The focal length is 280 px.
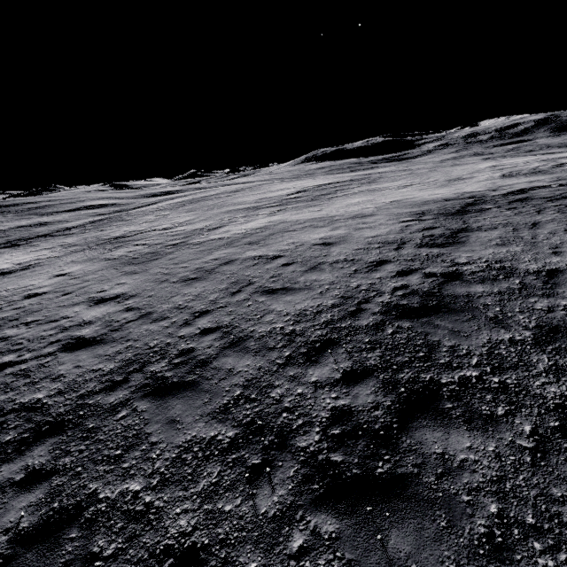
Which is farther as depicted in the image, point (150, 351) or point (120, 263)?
point (120, 263)

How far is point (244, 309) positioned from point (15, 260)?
92.4ft

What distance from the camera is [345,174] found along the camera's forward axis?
46031mm

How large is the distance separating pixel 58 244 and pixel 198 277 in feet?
87.1

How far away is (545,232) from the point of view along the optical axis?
9.08 m

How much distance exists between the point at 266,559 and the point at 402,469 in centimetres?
207

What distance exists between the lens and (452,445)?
407cm

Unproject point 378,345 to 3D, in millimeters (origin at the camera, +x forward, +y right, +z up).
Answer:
(5980, 2009, -1318)

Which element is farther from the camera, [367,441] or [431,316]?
[431,316]

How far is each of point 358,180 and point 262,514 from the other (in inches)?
1352

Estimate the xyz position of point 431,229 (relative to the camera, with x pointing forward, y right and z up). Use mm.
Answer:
(11234, 5880, 2159)

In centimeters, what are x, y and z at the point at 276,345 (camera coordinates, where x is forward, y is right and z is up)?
(662, -16, -144)

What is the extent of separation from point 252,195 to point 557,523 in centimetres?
3600

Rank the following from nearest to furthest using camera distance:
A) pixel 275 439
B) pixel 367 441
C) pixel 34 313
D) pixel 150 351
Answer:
pixel 367 441 < pixel 275 439 < pixel 150 351 < pixel 34 313

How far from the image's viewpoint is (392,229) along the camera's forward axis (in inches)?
472

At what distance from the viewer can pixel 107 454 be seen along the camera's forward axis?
4977 mm

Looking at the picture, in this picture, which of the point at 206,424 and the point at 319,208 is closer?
the point at 206,424

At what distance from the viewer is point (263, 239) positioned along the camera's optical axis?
14.3 metres

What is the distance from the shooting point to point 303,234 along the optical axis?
13836mm

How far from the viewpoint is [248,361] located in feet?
20.8

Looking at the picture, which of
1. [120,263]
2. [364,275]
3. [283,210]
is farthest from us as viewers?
[283,210]

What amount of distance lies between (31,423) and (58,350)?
2945 mm

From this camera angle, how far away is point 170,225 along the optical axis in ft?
82.5
